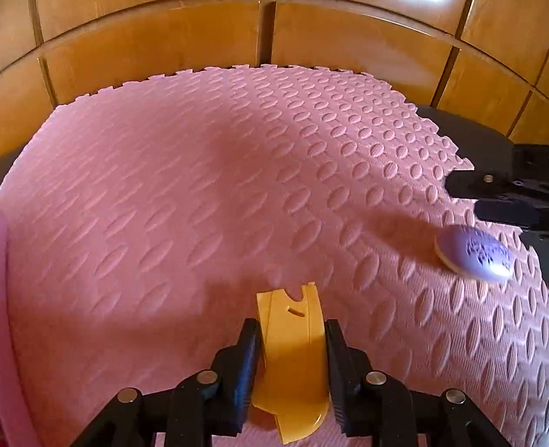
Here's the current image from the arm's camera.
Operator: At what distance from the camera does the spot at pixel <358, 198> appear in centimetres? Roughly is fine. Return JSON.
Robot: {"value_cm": 19}
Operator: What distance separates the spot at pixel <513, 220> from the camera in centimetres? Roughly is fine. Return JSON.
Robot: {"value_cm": 14}
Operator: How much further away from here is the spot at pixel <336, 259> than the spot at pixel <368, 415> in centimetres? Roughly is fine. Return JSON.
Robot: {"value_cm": 10}
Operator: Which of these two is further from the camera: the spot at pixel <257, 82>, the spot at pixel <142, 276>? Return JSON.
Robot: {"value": "spot at pixel <257, 82>"}
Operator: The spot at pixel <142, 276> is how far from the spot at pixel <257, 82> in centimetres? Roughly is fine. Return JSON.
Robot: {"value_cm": 30}
